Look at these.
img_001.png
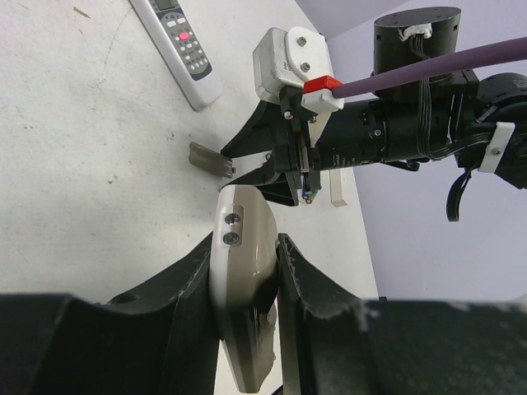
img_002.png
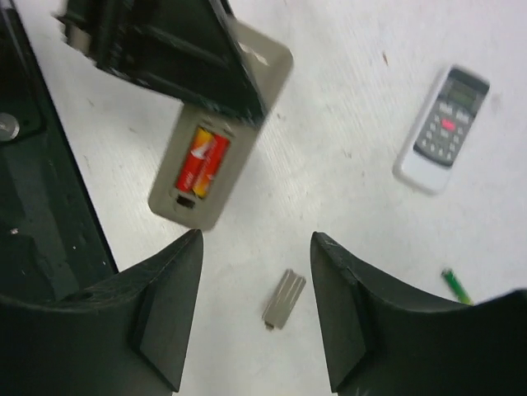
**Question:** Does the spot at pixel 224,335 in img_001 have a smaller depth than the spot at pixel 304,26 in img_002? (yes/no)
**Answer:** yes

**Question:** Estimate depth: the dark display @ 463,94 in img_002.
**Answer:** 33.0 centimeters

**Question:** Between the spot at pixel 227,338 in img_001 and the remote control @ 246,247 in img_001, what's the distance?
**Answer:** 3.5 centimeters

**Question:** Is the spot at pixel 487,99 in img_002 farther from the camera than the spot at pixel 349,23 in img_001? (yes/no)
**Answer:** no

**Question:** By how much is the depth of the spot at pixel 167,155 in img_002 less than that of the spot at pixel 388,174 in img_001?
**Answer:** 62.0 centimeters

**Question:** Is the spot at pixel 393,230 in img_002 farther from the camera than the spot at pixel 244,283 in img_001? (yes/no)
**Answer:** yes

